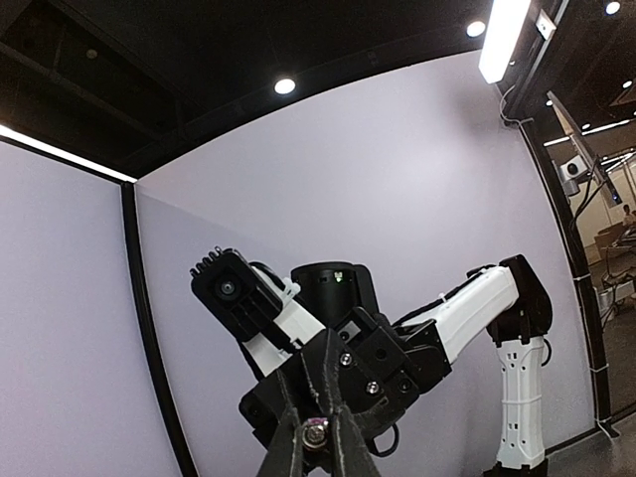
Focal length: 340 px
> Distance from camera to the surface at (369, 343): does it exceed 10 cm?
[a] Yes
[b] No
[a]
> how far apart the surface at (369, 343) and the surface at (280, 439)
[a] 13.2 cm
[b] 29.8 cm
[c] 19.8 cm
[a]
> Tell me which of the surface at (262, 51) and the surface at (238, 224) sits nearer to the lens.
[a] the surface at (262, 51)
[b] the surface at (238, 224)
[b]
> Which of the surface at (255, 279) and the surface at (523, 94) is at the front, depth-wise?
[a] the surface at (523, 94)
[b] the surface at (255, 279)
[b]
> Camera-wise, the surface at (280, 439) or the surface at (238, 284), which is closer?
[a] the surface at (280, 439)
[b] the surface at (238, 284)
[a]
